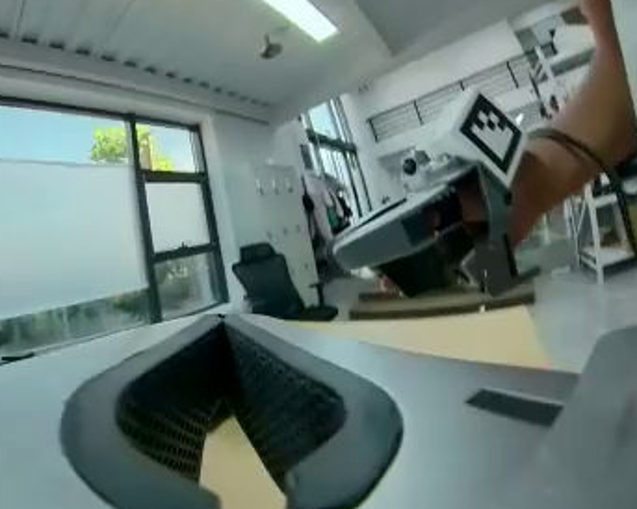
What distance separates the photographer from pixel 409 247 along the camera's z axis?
0.227 metres

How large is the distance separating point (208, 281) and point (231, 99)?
2295 millimetres

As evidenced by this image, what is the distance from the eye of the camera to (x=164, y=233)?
2546 mm

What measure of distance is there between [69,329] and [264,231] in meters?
2.061

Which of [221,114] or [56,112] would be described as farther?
[221,114]

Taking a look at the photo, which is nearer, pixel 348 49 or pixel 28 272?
pixel 28 272

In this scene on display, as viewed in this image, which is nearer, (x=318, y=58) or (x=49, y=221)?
(x=49, y=221)

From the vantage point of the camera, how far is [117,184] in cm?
211.4

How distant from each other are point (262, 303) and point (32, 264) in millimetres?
1961

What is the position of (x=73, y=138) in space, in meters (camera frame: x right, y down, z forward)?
(-2.133, -0.954, 1.684)

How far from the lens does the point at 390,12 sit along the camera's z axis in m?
2.202

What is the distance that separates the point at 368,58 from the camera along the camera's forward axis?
2.872m

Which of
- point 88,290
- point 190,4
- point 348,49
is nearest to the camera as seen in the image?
point 190,4

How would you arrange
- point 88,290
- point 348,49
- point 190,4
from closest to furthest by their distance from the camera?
point 190,4 → point 88,290 → point 348,49

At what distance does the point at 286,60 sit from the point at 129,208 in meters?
2.342

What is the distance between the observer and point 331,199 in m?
4.256

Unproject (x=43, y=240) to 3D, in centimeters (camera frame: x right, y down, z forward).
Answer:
(-211.0, 2.8, 153.4)

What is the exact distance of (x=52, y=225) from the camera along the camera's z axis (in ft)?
5.237

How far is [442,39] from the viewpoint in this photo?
8.364 feet

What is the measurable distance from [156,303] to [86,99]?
82.33 inches

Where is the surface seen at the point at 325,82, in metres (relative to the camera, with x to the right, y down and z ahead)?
(0.215, -2.142, 3.225)

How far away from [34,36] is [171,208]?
2.105m

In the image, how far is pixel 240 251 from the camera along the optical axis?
100.30 inches
